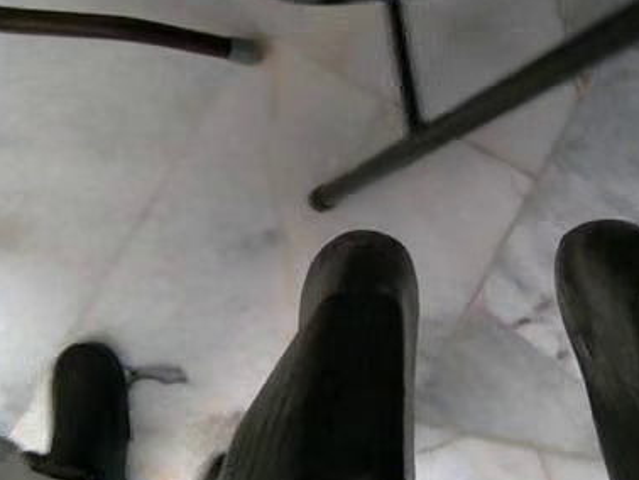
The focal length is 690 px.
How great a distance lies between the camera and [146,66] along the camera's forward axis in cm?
70.9

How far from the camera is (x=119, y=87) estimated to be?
28.00 inches

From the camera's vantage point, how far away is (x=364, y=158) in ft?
2.204

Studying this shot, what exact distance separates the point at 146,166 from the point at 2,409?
261 millimetres

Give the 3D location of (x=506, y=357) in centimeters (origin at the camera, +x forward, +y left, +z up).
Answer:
(63.9, -17.5, -11.0)

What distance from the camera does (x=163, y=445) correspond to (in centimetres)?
67.0

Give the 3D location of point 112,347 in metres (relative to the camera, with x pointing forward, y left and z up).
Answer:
(0.686, 0.193, -0.101)

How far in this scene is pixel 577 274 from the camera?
0.093m

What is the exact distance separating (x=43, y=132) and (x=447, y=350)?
0.450m

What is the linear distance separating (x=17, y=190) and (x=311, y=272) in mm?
686

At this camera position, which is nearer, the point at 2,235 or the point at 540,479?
the point at 540,479

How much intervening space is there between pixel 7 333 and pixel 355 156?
1.213 ft

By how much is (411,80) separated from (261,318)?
282mm

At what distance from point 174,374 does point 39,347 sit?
0.430 ft

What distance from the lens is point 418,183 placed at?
0.662 m

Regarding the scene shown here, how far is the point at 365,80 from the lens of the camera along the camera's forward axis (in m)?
0.677

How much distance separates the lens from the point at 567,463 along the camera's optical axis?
62.2 cm

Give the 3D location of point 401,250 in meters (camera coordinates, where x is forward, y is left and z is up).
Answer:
(0.099, -0.012, -0.002)

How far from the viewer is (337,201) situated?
65.2 cm
